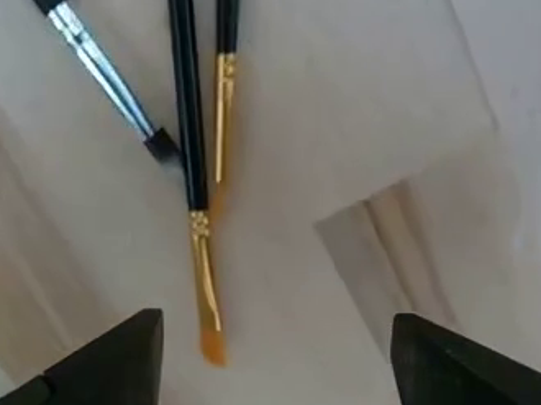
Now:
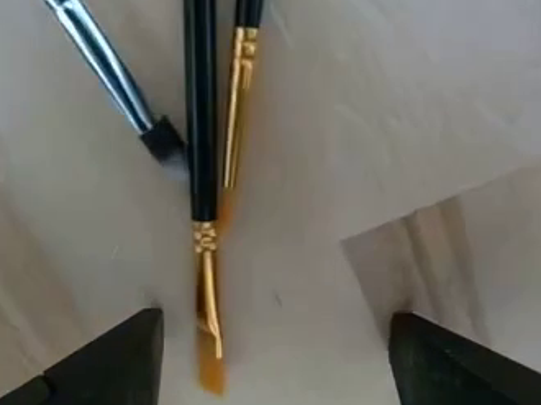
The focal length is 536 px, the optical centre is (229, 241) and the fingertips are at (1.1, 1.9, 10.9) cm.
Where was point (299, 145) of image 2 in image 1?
[272, 144]
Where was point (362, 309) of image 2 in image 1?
[338, 283]
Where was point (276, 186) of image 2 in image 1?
[256, 178]
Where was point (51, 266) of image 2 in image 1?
[77, 260]
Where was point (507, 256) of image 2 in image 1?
[456, 231]
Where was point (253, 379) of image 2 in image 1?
[251, 351]
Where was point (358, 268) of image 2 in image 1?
[330, 246]
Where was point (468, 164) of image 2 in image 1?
[411, 153]
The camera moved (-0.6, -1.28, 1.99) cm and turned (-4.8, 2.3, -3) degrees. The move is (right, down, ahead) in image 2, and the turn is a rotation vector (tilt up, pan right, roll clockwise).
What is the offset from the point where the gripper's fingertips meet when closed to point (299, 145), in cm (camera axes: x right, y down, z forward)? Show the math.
Same point in image 1: (272, 144)
Lens distortion: small
Without the rotation = (272, 144) rotated by (4.8, -2.3, 3) degrees = (257, 99)
Parallax in y = 99 − 145 = -46 px
Pixels from centre = 99 − 241 = -142 px
Depth = (focal length × move down − pixels from centre × move ahead) ÷ parallax = (536 × (-1.28) − (-142) × 1.99) ÷ (-46) = (-686.08 − (-282.58)) ÷ (-46) = -403.5 ÷ (-46) = 8.8 cm
Right of the camera = (x − centre x) × depth ÷ focal length = (299 − 229) × 8.8 ÷ 536 = 1.1 cm
Down from the camera = (y − centre y) × depth ÷ focal length = (145 − 241) × 8.8 ÷ 536 = -1.6 cm
From the fingertips = (right, down, depth) − fingertips = (1.1, -1.6, 8.8) − (1.1, 1.9, 10.9) = (0.0, -3.5, -2.1) cm
Between the fingers? no
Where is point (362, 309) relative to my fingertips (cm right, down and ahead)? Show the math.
Same point in image 1: (338, 283)
Lens distortion: small
Without the rotation = (338, 283) rotated by (4.8, -2.3, 3) degrees = (314, 243)
Parallax in y = 243 − 309 = -66 px
Pixels from centre = 243 − 241 = 2 px
Depth = (focal length × move down − pixels from centre × move ahead) ÷ parallax = (536 × (-1.28) − 2 × 1.99) ÷ (-66) = (-686.08 − 3.98) ÷ (-66) = -690.06 ÷ (-66) = 10.5 cm
Right of the camera = (x − centre x) × depth ÷ focal length = (362 − 229) × 10.5 ÷ 536 = 2.6 cm
Down from the camera = (y − centre y) × depth ÷ focal length = (309 − 241) × 10.5 ÷ 536 = 1.3 cm
From the fingertips = (right, down, depth) − fingertips = (2.6, 1.3, 10.5) − (1.1, 1.9, 10.9) = (1.5, -0.6, -0.4) cm
Between the fingers? yes
